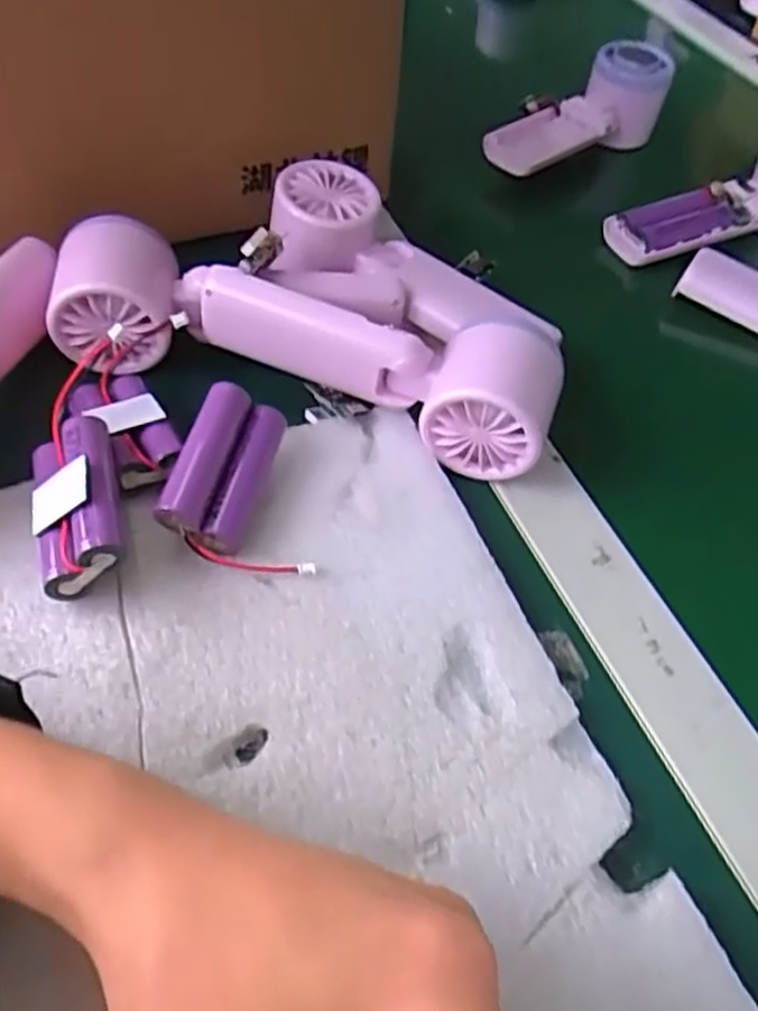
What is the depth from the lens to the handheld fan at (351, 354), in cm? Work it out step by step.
Opposite edges: (176, 305), (559, 400)
Actual size parallel to the image plane ≈ 18.3 cm
Size in the image = √((559 − 176)² + (400 − 305)²) = 395 px
Focal length ≈ 780 px
Distance from the camera = focal length × actual size / size in the image = 780 × 18.3 / 395 = 36.1 cm
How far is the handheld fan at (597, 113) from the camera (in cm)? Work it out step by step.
Opposite edges: (507, 174), (668, 53)
Actual size parallel to the image plane ≈ 14.1 cm
Size in the image = √((668 − 507)² + (174 − 53)²) = 201 px
Distance from the camera = focal length × actual size / size in the image = 780 × 14.1 / 201 = 54.7 cm
